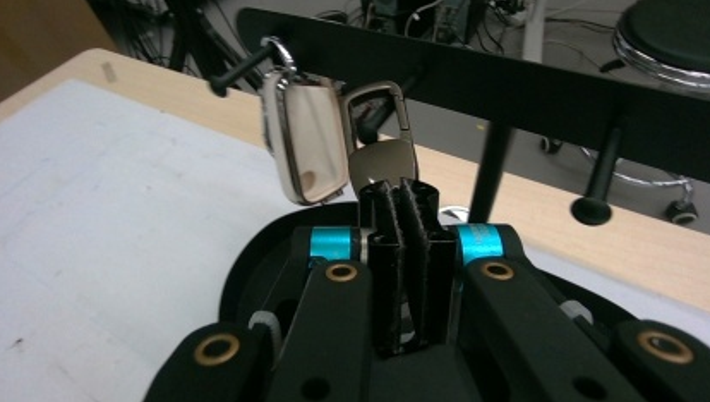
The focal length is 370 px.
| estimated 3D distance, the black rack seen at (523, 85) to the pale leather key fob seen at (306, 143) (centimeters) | 10 |
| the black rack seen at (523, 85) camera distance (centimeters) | 12 |
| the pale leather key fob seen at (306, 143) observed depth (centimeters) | 19 |
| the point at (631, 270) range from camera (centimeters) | 28 |
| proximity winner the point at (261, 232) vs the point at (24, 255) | point at (261, 232) |
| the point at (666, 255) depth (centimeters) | 29 |
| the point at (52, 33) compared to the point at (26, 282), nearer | point at (26, 282) |
